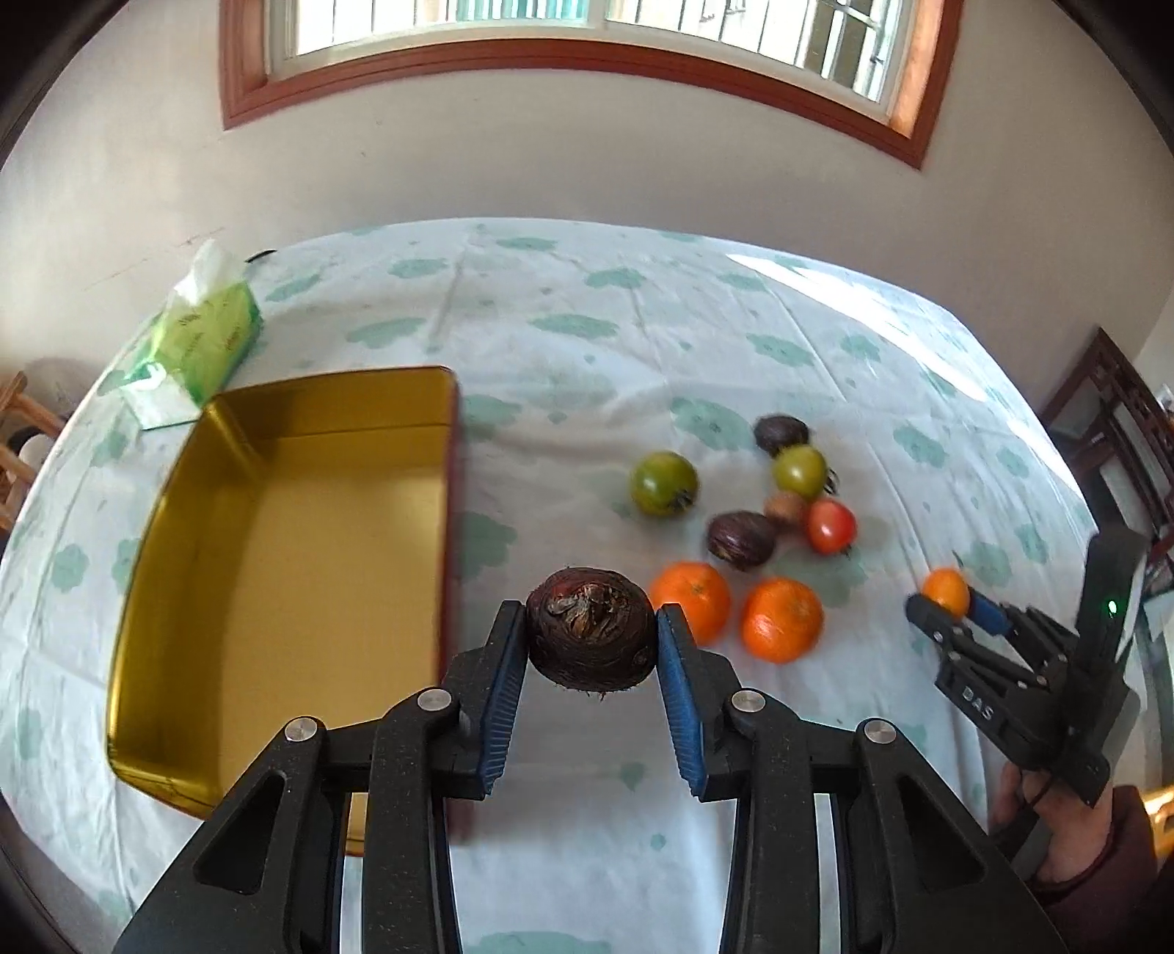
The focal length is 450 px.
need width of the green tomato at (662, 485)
1.4 inches
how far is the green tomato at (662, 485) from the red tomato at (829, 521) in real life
3.9 inches
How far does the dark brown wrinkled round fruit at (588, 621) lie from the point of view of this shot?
4.4 inches
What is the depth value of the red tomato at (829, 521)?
9.0 inches
